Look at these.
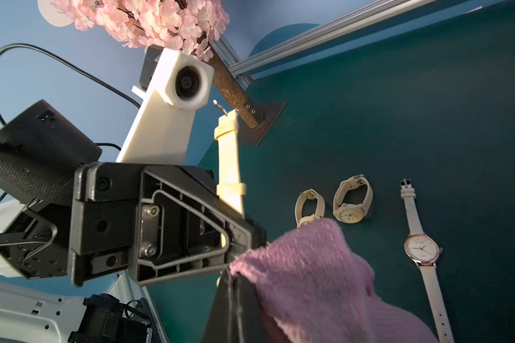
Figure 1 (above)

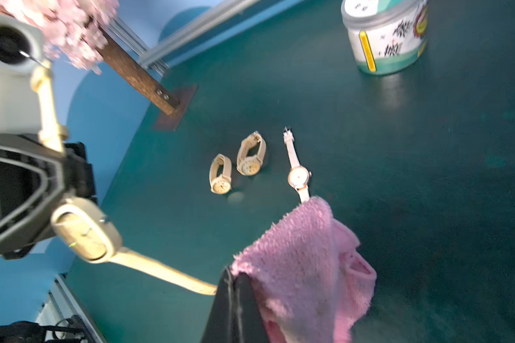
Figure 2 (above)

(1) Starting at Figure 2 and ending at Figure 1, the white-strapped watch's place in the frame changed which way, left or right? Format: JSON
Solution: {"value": "right"}
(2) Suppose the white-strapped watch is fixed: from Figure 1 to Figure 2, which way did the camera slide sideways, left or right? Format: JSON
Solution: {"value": "right"}
